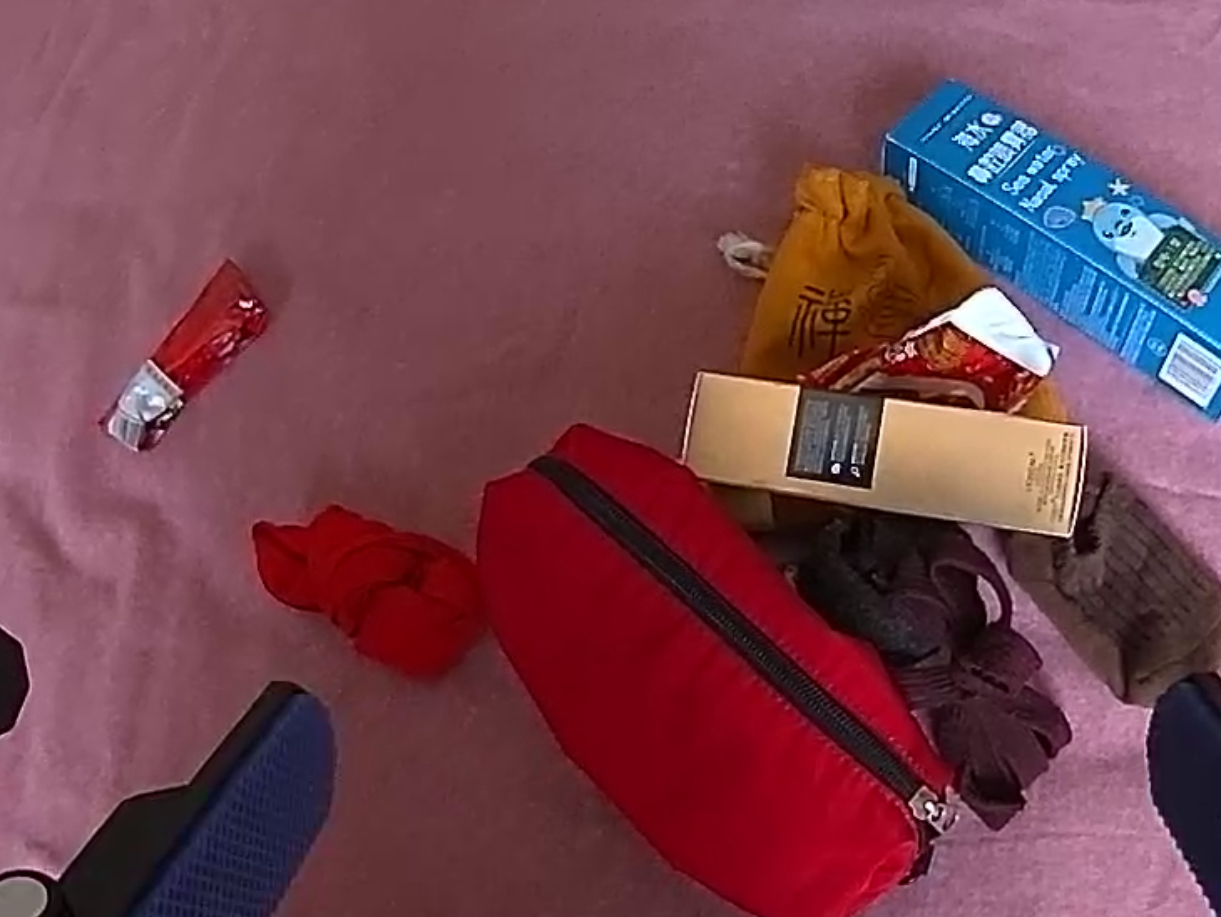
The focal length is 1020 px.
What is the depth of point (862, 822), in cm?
27.5
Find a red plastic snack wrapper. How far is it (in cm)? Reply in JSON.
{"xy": [226, 313], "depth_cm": 43.1}
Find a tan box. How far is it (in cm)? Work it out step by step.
Position in the image: (858, 449)
Opposite edges: (689, 424), (1081, 482)
Size in pixels = √((1081 - 689)² + (482 - 424)²) = 396 px
True size ≈ 12.2 cm
Depth = focal length × true size / size in pixels = 1020 × 12.2 / 396 = 31.4 cm
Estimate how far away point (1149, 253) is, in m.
0.361
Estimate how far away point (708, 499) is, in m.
0.311
